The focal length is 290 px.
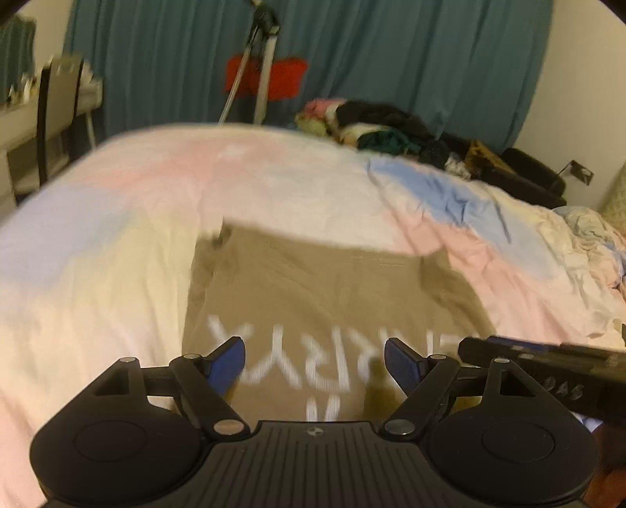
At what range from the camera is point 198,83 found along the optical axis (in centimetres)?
134.3

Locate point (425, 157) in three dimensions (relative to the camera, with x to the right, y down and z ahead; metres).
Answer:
(0.526, -0.541, 1.276)

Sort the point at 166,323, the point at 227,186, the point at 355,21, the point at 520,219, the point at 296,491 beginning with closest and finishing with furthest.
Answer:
1. the point at 296,491
2. the point at 166,323
3. the point at 227,186
4. the point at 520,219
5. the point at 355,21

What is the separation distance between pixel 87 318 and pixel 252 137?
0.529 metres

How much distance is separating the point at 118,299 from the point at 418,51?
189.5 cm

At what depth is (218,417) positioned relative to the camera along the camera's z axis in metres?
0.064

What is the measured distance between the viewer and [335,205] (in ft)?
1.429

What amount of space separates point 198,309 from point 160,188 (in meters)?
0.251

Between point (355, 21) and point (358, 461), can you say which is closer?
point (358, 461)

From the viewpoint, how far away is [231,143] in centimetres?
55.3

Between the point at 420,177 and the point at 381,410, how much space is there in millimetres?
566

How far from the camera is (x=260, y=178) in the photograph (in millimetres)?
460

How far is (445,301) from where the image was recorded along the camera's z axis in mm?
273

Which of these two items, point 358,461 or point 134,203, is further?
point 134,203

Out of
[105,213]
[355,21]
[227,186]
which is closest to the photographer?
[105,213]

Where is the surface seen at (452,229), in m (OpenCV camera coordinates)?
(0.233, -0.068, 0.463)

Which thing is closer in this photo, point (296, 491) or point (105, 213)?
point (296, 491)

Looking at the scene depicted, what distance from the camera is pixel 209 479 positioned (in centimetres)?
4.4

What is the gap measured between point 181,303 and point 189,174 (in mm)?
273

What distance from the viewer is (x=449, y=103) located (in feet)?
4.912

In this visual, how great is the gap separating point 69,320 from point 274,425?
0.254 meters

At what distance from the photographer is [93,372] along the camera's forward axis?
0.172m

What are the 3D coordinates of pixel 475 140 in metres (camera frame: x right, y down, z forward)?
(1.036, -0.840, 1.575)
